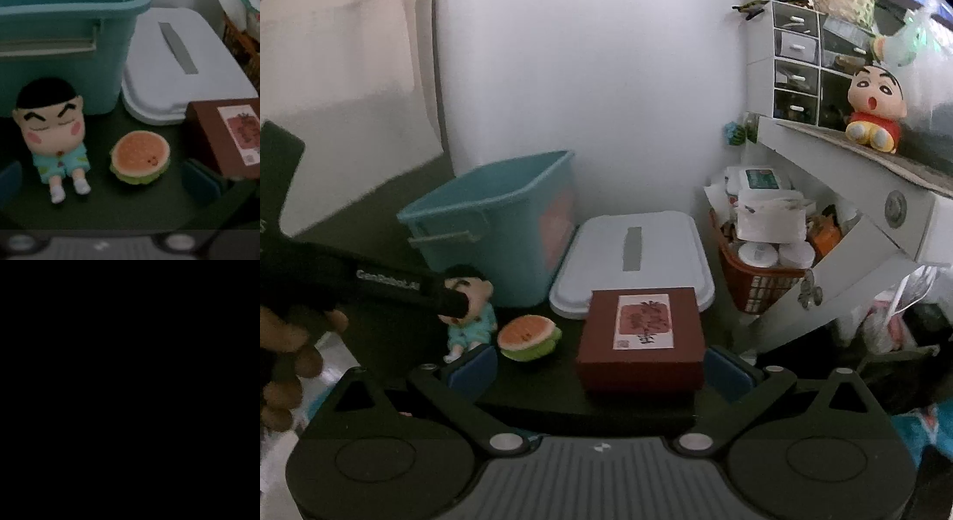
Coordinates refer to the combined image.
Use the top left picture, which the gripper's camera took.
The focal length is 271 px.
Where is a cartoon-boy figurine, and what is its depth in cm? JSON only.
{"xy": [53, 133], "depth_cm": 22.1}
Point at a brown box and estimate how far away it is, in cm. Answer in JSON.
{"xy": [239, 137], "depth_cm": 25.4}
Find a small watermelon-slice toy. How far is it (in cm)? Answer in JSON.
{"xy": [140, 157], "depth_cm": 24.8}
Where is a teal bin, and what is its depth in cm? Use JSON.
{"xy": [45, 16], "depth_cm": 19.8}
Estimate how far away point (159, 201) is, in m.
0.25
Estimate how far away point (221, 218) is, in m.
0.07
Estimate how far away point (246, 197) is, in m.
0.08
